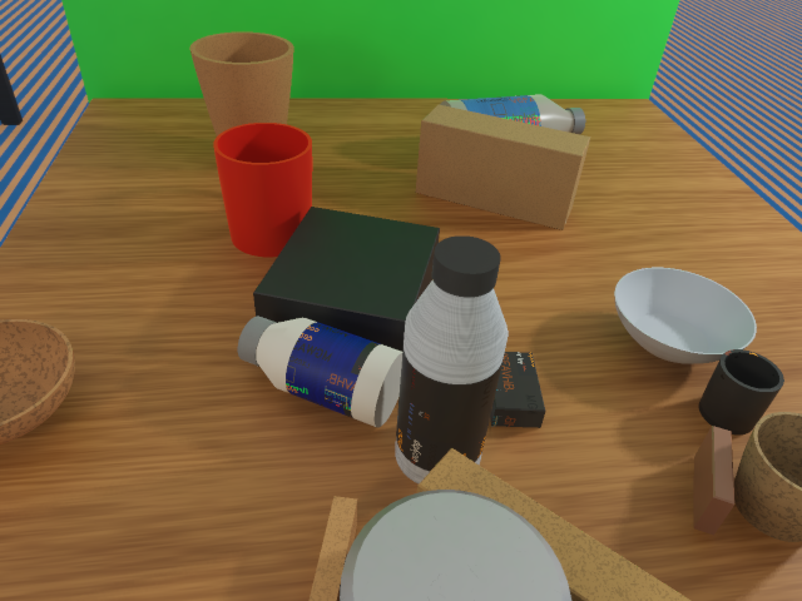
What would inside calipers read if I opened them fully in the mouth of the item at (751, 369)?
about 3.2 cm
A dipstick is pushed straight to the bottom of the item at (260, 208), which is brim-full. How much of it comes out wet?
about 7.8 cm
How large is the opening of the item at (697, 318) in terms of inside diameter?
about 9.2 cm
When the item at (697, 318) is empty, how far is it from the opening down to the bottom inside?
about 2.8 cm
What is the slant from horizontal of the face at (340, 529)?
about 0 deg
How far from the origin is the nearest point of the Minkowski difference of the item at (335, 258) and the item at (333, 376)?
about 0.6 cm
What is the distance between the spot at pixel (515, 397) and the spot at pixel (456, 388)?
about 9.8 cm
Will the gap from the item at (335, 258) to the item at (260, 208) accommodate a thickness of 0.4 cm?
yep
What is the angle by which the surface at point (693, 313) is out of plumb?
about 46 deg
